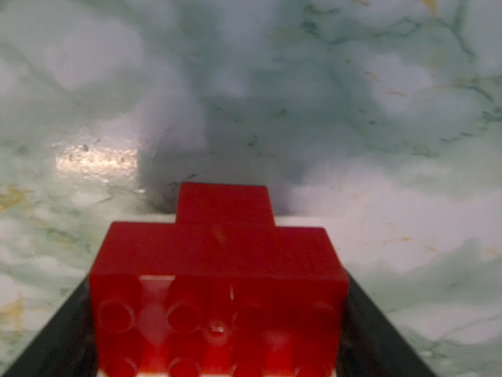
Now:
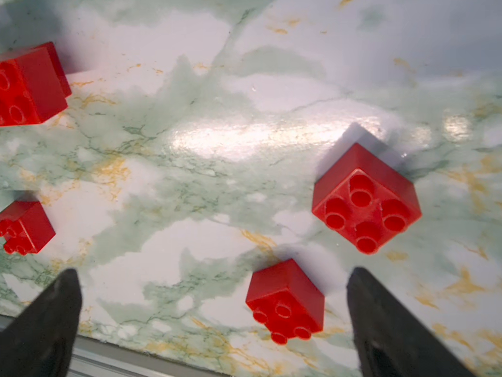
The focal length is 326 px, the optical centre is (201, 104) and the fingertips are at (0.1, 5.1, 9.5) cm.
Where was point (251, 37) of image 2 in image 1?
out of view
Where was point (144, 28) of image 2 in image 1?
[444, 201]
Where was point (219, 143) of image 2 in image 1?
[458, 326]
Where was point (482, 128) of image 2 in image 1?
out of view
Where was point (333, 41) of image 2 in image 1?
out of view
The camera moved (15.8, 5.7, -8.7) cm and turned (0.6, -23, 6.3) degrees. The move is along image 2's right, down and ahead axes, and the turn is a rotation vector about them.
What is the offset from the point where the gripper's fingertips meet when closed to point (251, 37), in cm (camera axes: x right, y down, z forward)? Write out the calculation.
Same point in image 1: out of view, so can't triangulate
Depth by eye ≈ 14.4 cm
Right of the camera ≈ 2.2 cm
Down from the camera ≈ -2.7 cm
From the fingertips = (right, down, depth) - fingertips = (2.2, -2.7, 14.4) - (0.1, 5.1, 9.5) = (2.1, -7.8, 4.9) cm
Would the fingertips close on that exact spot? no
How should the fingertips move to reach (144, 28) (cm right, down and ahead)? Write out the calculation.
Same point in image 1: (444, 201)
Lens distortion: small
With the camera's turn undone = (444, 201) rotated by (-0.6, 23, -6.3) degrees = (780, 211)
Disparity in x = 780 - 144 = 636 px
Pixels from centre = 780 - 201 = 579 px
Depth = (focal length × move right - pixels from centre × move ahead) / disparity = (326 × 15.8 - 579 × (-8.7)) / 636 = (5150.8 - (-5037.3)) / 636 = 10188.1 / 636 = 16.0 cm
Right of the camera ≈ -2.8 cm
Down from the camera ≈ -3.5 cm
From the fingertips = (right, down, depth) - fingertips = (-2.8, -3.5, 16.0) - (0.1, 5.1, 9.5) = (-2.9, -8.6, 6.5) cm
Would the fingertips close on that exact spot? no
